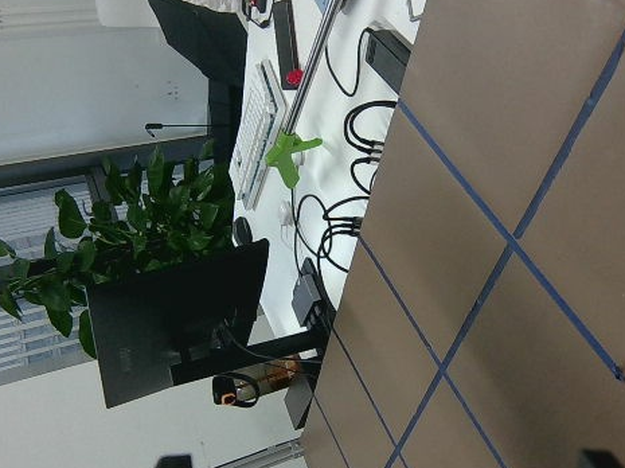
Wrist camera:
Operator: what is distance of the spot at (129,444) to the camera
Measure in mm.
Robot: 2487 millimetres.
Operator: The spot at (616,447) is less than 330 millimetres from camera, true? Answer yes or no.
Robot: No.
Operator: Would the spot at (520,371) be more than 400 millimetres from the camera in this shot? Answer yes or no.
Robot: Yes.
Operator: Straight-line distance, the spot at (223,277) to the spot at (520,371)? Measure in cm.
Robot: 62.2 centimetres.
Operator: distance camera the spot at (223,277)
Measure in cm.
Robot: 113.3 centimetres.
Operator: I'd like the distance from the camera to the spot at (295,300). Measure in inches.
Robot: 55.5 inches.
